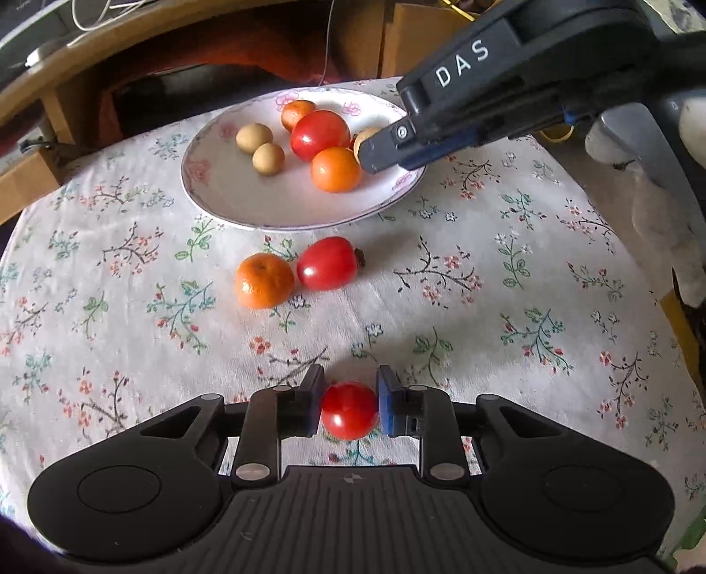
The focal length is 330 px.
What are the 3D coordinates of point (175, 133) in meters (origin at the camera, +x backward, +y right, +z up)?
(-0.287, -0.191, 0.178)

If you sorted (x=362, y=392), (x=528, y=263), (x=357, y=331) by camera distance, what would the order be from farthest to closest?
(x=528, y=263) > (x=357, y=331) > (x=362, y=392)

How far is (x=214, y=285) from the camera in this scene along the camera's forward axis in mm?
196

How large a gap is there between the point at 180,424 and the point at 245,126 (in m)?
0.237

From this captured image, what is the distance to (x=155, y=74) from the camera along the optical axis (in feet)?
0.967

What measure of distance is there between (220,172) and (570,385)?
0.947 feet

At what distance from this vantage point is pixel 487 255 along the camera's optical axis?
21.4 cm

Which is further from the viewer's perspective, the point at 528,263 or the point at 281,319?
the point at 528,263

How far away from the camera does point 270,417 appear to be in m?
0.085

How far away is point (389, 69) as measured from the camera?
13.58 inches

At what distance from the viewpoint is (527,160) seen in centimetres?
26.4

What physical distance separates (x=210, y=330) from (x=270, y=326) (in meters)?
0.037

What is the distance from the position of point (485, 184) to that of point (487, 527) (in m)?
0.260

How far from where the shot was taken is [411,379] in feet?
0.566

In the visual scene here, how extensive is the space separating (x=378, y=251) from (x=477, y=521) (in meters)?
0.182

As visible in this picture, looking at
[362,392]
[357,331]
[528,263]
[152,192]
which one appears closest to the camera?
[362,392]

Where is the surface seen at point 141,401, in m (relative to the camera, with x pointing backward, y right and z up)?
(-0.154, -0.120, -0.058)

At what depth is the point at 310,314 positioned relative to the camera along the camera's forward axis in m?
0.190

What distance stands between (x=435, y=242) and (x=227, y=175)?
16.4cm

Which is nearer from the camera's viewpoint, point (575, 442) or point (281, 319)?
point (575, 442)

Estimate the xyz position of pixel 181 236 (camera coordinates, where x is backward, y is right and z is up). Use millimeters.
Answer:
(-215, -124, 45)

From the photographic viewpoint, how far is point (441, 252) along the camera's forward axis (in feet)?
0.702
